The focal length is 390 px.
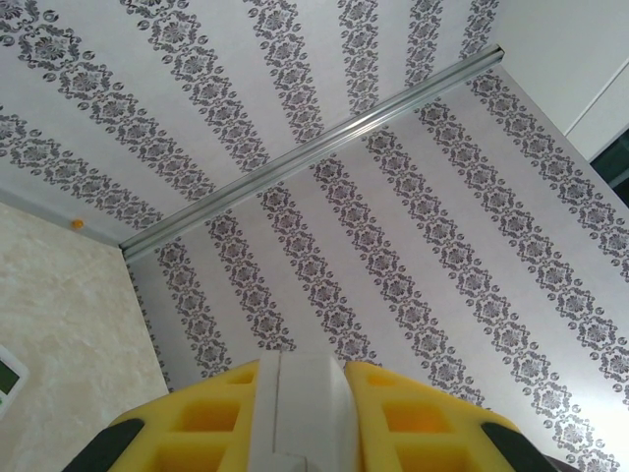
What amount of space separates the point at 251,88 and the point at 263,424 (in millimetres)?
661

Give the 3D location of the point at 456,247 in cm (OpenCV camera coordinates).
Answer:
(29.8, 1.6, 77.3)

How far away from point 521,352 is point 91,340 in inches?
28.89

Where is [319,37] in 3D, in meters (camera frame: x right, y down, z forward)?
(0.019, -0.328, 0.626)

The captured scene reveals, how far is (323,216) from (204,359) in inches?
15.29

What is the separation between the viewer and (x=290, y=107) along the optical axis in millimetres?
739

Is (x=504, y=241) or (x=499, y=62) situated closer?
(x=504, y=241)

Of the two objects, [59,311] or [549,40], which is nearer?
[59,311]

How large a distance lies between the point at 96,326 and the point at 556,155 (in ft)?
3.015

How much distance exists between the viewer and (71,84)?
498 mm

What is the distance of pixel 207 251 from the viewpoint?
863 mm

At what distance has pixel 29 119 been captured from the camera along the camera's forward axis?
0.512m

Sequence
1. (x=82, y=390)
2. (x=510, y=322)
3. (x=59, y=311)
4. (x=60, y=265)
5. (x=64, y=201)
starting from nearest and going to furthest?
(x=82, y=390), (x=59, y=311), (x=60, y=265), (x=64, y=201), (x=510, y=322)

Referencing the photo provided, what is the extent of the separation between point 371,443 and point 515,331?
2.528 feet

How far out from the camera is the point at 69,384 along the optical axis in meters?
0.497

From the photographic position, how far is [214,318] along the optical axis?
818 mm

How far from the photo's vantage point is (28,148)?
1.806 ft

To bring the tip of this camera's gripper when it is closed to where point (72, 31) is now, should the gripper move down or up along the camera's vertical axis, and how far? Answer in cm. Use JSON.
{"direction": "up", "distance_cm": 27.5}

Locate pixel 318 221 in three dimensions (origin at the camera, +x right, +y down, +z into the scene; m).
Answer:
(0.024, -0.038, 0.837)

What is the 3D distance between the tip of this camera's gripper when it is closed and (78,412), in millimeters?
527

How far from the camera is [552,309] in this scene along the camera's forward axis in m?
0.715

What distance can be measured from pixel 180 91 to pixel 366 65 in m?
0.354

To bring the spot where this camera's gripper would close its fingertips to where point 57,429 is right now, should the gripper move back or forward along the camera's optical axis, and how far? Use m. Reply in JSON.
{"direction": "forward", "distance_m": 0.355}

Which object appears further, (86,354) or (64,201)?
(64,201)

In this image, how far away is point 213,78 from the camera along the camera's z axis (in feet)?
1.964

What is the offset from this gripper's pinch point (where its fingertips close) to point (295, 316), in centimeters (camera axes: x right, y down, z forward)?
(-2.7, 12.2, 69.7)

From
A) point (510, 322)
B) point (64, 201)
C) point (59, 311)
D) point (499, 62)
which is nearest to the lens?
point (59, 311)
